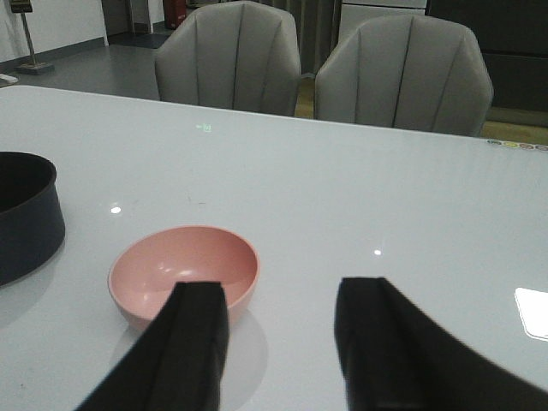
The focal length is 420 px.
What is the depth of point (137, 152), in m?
0.74
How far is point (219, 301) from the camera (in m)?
0.10
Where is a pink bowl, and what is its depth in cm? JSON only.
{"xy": [191, 253], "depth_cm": 44.6}
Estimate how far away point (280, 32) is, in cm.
129.3
